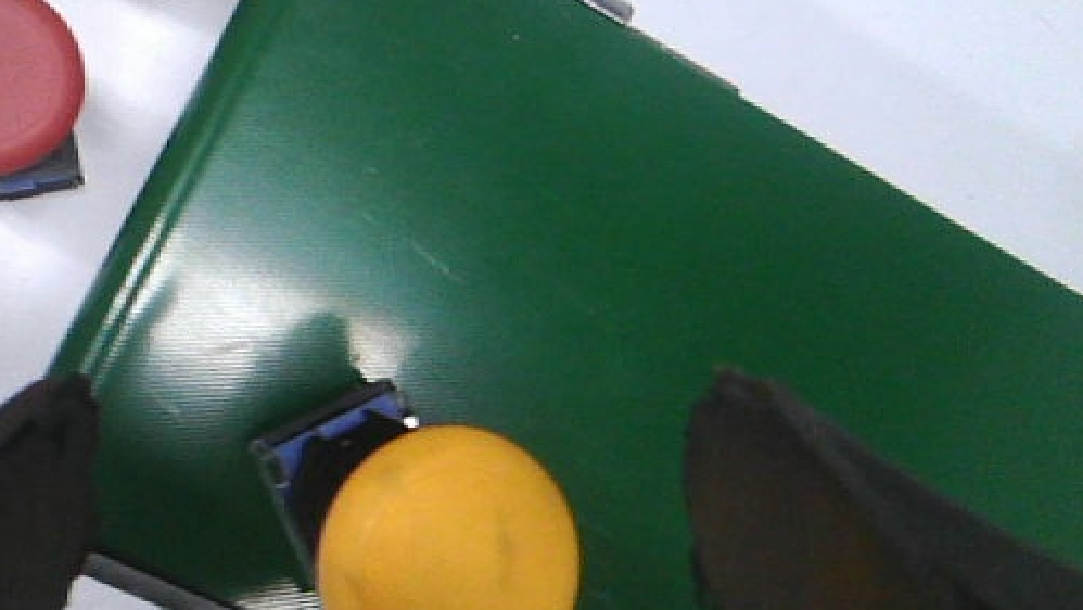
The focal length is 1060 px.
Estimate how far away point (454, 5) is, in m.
0.234
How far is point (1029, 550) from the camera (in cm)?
8.0
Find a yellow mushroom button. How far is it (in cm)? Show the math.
Location: (448, 561)
Edge pixels: (317, 566), (578, 566)
Span in pixels = 578 − 317 = 261 px
True span ≈ 4.1 cm
Depth = focal length × true span ÷ span in pixels = 1060 × 4.1 ÷ 261 = 16.7 cm
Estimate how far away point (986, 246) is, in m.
0.264
